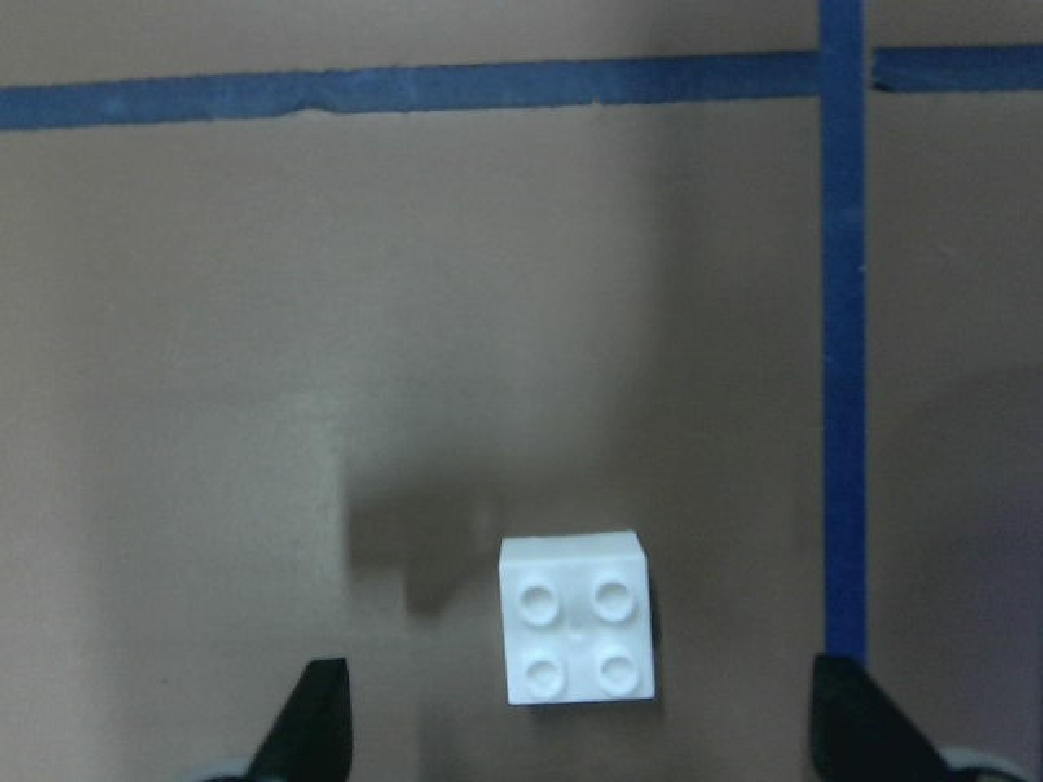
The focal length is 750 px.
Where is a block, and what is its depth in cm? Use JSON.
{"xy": [574, 590], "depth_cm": 15.7}
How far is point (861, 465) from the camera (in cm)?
16.7
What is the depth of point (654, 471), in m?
0.17
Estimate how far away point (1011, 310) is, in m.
0.16
